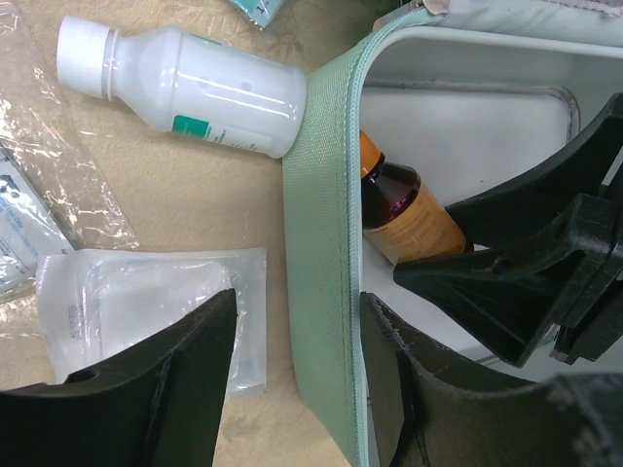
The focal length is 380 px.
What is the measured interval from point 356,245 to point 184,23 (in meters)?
0.142

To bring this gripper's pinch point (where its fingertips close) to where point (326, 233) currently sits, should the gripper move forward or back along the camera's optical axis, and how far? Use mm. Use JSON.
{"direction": "forward", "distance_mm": 20}

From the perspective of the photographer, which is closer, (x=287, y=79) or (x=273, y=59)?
(x=287, y=79)

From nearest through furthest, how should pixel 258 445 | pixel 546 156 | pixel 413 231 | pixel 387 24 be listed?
pixel 387 24 < pixel 413 231 < pixel 258 445 < pixel 546 156

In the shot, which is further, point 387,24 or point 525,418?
point 387,24

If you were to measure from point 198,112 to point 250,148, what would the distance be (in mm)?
31

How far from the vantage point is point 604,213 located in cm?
12.3

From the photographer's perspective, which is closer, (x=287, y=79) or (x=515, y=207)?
(x=287, y=79)

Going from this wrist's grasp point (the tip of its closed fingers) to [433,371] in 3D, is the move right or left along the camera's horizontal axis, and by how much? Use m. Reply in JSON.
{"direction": "right", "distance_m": 0.031}

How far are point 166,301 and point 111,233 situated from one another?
43 millimetres

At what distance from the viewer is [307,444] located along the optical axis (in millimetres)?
255

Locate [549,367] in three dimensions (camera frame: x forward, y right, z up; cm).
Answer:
(27.3, 16.8, -9.5)

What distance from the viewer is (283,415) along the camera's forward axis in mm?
244

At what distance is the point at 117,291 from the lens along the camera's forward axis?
0.600 ft

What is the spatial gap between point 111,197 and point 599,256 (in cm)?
20.4

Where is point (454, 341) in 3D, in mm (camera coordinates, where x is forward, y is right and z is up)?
(283, 102, -78)

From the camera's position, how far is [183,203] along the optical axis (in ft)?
0.660

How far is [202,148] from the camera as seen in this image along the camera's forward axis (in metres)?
0.201

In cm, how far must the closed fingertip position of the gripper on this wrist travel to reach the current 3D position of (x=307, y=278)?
4.8

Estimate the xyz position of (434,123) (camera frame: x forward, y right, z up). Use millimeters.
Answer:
(247, 76, 74)

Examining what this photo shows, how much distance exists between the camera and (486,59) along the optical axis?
0.195 metres

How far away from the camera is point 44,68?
16.8 centimetres

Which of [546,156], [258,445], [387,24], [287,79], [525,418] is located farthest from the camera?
[546,156]

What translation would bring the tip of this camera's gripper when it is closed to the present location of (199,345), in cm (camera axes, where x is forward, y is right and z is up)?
(-5.0, -2.3, -0.4)

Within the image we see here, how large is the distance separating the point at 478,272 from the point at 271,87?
0.408ft

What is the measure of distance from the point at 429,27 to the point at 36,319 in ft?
0.728

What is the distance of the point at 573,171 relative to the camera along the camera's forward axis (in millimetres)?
173
